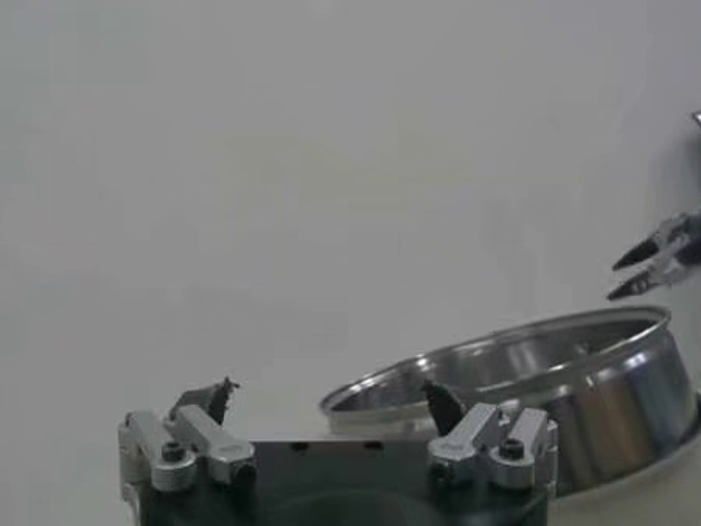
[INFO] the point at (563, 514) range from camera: 31.2 cm
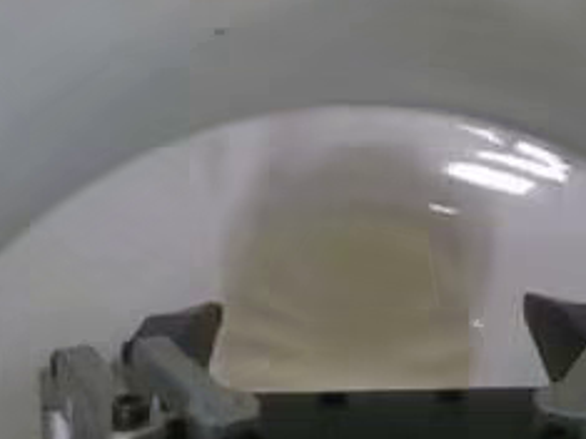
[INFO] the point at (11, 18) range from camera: 28.1 cm
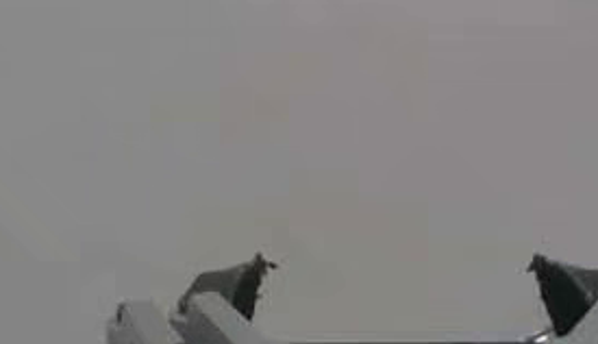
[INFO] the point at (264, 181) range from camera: 72.5 cm
